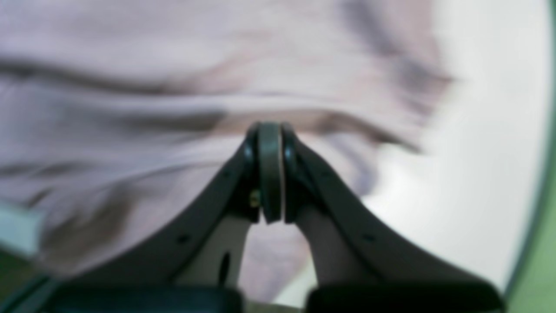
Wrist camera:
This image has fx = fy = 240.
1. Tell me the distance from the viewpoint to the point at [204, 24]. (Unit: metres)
Approx. 0.161 metres.
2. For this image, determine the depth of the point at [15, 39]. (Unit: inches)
Approx. 5.9 inches.
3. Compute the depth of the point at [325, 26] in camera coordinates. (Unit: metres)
Approx. 0.171 metres.
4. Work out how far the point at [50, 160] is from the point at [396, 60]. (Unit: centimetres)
Approx. 25.8 centimetres.
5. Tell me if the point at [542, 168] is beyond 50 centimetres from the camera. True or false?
False.
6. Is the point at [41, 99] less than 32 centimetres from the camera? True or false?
True.
